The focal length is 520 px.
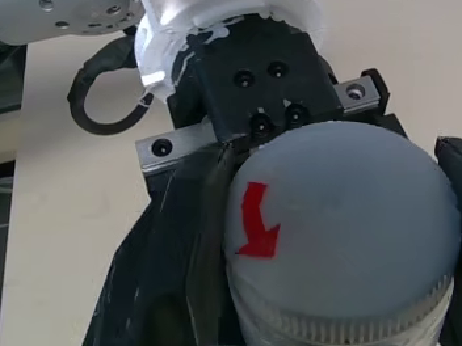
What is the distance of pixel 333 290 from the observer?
95mm

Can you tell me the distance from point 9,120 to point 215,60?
4.515ft

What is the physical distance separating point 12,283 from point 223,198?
0.282m

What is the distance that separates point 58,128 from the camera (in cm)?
44.9

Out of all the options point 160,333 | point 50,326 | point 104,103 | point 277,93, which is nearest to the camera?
point 160,333

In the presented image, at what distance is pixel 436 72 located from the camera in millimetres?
446

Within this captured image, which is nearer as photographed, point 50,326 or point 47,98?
point 50,326

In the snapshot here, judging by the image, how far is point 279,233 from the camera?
103mm

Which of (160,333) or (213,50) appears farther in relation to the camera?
(213,50)

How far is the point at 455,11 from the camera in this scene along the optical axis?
1.673 feet

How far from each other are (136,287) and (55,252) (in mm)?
304

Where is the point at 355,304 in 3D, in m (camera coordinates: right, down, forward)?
(0.022, 0.024, 0.094)

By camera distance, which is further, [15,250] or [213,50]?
[15,250]

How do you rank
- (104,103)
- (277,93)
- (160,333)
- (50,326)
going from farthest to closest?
(104,103)
(50,326)
(277,93)
(160,333)

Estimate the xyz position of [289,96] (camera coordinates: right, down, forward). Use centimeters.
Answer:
(1.7, -2.3, 15.2)

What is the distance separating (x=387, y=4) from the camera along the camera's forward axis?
1.747ft

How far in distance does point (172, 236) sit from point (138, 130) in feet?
1.160

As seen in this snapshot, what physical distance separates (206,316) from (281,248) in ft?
0.067

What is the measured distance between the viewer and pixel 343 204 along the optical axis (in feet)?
0.338

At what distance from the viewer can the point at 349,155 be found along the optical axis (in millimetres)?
111

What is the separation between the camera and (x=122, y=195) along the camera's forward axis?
0.394 metres

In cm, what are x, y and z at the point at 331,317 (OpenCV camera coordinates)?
(1.8, 2.6, 9.3)
